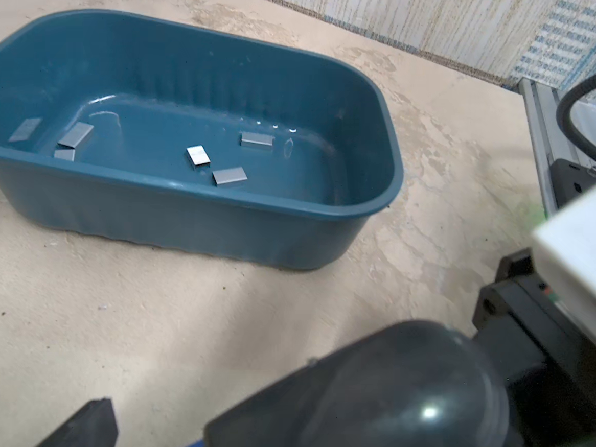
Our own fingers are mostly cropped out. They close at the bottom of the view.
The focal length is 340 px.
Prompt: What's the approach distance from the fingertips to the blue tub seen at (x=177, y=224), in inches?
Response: about 4.1 inches

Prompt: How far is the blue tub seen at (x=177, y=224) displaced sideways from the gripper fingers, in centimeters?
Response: 5.1 centimeters left

